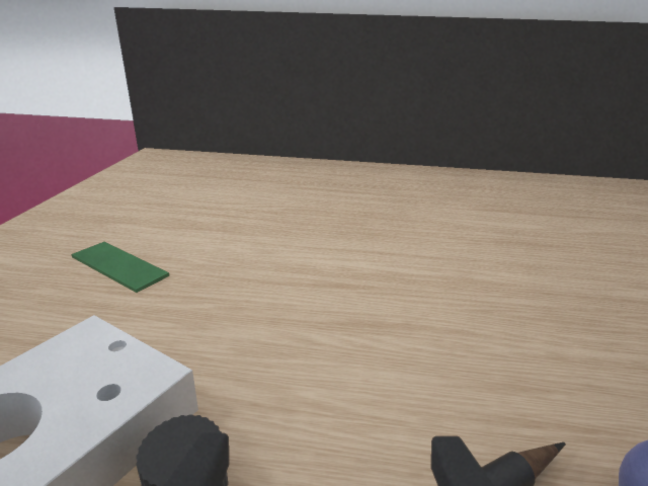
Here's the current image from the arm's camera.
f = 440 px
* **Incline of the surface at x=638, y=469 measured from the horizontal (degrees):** 64
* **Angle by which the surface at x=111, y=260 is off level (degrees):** 0
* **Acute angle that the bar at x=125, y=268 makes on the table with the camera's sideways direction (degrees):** 34
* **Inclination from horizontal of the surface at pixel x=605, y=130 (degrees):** 90
